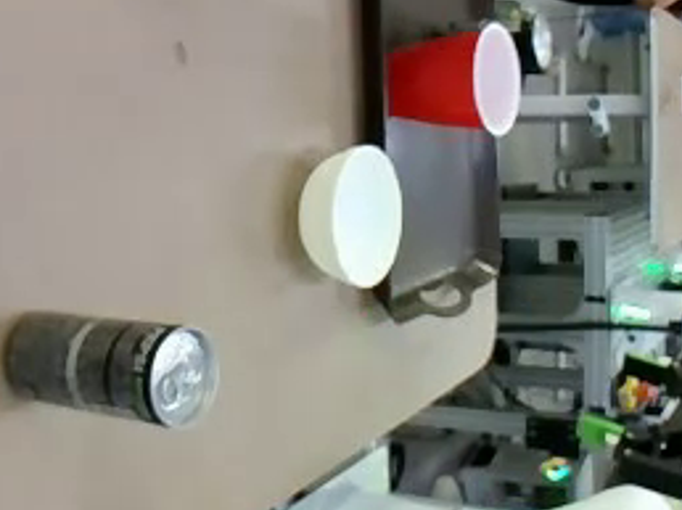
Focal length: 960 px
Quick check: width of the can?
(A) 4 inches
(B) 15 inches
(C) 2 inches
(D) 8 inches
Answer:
C
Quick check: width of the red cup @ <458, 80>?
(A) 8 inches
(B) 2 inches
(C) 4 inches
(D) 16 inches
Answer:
C
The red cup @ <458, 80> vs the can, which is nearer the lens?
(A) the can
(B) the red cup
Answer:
A
